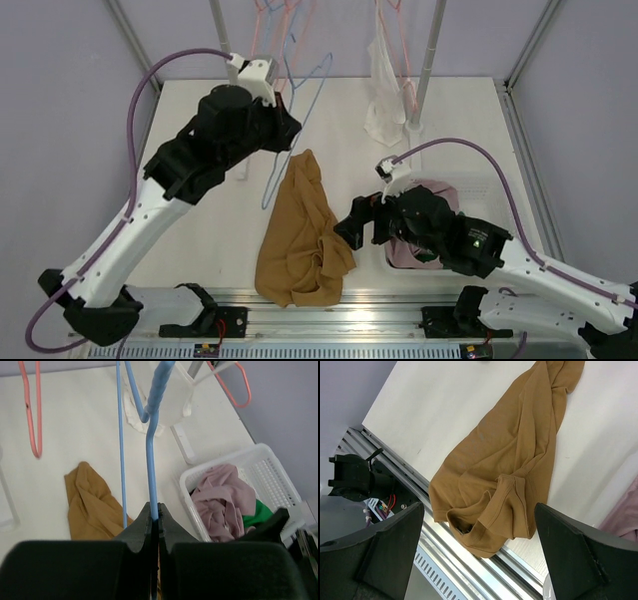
[request] Please verify whether the lens is less than 10 inches from the white basket @ [263, 455]. (Y/N)
[reply] N.
[request] Give me the direct distance from the point at [263, 434] to the white basket @ [263, 455]. Use inches.
[reply] 8.7 inches.
[request] From the camera, how far is the point at [263, 434] in inches?
[reply] 30.6 inches.
[request] So how far away from us is the point at [252, 503] in this picture in inches?
[reply] 19.2 inches.
[request] Estimate the distance that separates the point at [241, 414] and the point at [305, 391]. Use inches.
[reply] 9.6 inches.
